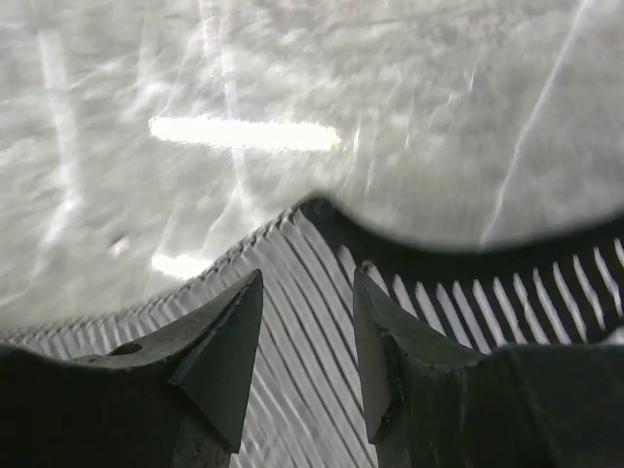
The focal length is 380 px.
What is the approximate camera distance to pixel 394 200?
19.4 centimetres

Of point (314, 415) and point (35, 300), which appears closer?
point (314, 415)

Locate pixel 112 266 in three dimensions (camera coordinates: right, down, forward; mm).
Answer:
(-130, 22, 238)

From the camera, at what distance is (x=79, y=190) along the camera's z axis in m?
0.231

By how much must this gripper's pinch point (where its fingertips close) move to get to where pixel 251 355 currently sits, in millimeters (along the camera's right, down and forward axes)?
(-18, 23, -22)

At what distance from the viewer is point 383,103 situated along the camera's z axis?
7.28 inches

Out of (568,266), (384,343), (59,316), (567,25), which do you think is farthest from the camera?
(59,316)

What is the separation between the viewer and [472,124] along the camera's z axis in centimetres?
17.9

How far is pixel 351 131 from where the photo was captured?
0.191 m

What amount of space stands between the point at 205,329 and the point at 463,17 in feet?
0.560

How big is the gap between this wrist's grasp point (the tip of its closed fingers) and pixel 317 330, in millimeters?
78

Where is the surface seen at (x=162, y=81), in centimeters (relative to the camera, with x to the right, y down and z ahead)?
(-8.5, -8.1, 20.5)

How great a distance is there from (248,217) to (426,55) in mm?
121

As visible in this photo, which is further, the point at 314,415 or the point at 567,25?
the point at 314,415

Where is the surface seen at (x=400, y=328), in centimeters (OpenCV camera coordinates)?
(1.8, 2.2, 8.8)

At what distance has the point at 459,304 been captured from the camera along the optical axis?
198mm

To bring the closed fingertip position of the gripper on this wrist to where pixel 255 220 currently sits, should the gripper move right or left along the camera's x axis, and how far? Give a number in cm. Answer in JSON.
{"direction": "left", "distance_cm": 3.0}

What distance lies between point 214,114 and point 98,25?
8.1 cm

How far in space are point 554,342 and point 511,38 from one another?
14.8cm

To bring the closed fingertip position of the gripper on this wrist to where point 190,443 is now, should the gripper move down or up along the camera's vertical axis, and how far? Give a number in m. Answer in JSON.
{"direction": "down", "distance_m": 0.022}

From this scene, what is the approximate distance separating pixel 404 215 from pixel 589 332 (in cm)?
10.8

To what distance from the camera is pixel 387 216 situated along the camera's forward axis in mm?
196

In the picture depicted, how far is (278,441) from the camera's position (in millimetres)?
240

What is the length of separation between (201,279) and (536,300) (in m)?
0.182

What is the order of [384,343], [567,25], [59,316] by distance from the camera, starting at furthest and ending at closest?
[59,316], [567,25], [384,343]

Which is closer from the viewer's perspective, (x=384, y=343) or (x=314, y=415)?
(x=384, y=343)

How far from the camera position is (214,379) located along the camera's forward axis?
0.278 feet
